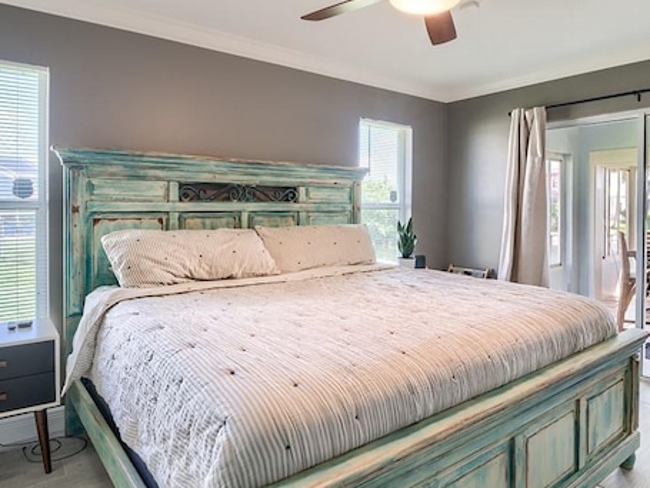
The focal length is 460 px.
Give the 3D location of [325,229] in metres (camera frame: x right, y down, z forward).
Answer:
(0.01, -0.12, 3.39)

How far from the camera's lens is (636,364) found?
2.17 metres

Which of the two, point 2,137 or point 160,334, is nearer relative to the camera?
point 160,334

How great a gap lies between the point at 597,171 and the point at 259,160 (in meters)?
3.31

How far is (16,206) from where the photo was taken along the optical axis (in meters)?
2.84

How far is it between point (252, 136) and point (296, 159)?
1.34 ft

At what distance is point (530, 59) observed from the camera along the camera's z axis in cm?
354

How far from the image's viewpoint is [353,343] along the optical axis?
5.14 ft

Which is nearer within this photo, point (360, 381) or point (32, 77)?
point (360, 381)

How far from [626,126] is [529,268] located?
5.02ft

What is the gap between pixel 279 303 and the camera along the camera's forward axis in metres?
2.24

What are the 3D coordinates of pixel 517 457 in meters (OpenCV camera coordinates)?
(0.69, 0.76, 1.64)

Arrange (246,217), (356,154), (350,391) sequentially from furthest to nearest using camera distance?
(356,154) → (246,217) → (350,391)

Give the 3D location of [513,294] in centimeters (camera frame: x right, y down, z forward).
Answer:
(96, 26, 228)

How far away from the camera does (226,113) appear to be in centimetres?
341

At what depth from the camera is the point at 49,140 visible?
285 cm

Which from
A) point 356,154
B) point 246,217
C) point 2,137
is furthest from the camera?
point 356,154

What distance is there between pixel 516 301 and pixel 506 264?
2.12m

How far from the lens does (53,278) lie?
2.91m

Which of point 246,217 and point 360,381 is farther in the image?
point 246,217

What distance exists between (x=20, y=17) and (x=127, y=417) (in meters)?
2.38

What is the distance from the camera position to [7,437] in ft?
9.13

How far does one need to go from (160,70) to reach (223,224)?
1111 millimetres
